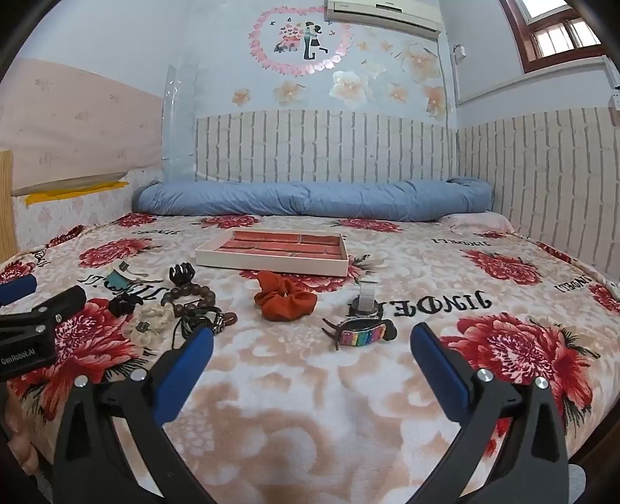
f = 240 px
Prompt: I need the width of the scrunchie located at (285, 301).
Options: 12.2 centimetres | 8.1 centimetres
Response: 8.1 centimetres

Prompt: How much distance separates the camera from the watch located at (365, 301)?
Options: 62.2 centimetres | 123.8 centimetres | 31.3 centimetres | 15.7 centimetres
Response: 31.3 centimetres

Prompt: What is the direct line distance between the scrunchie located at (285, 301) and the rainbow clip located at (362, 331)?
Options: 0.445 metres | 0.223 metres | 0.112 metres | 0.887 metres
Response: 0.112 metres

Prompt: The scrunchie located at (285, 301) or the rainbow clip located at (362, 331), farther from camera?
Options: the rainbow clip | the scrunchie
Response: the scrunchie

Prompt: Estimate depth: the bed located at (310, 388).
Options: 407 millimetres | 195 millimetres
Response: 195 millimetres

